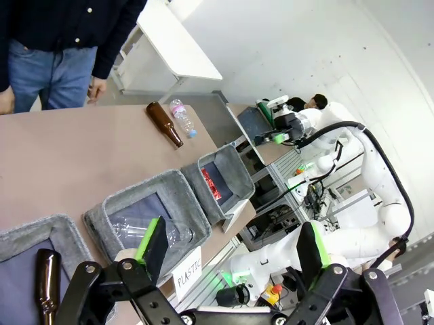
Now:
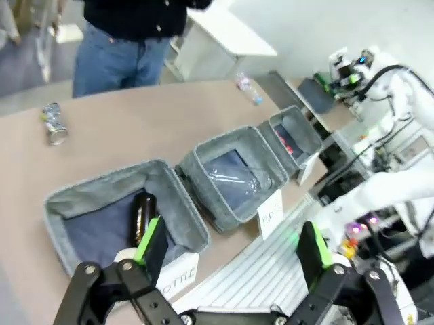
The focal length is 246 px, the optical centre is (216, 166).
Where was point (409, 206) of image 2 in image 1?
hidden
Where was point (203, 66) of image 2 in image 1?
[145, 77]
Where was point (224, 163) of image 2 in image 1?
[142, 210]
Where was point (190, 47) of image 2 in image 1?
[135, 56]
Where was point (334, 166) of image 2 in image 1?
[266, 195]
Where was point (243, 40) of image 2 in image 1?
[190, 59]
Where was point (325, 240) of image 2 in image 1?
[248, 286]
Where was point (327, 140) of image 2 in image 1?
[261, 172]
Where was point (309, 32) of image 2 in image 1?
[260, 57]
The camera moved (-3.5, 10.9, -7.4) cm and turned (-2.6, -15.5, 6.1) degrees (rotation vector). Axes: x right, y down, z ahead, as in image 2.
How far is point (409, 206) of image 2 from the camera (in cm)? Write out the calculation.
Same point in image 1: hidden, so can't triangulate
Estimated depth ≈ 149.7 cm
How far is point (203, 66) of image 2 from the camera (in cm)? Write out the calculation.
Same point in image 1: (145, 77)
Lens distortion: too large to triangulate
Estimated depth ≈ 243.9 cm
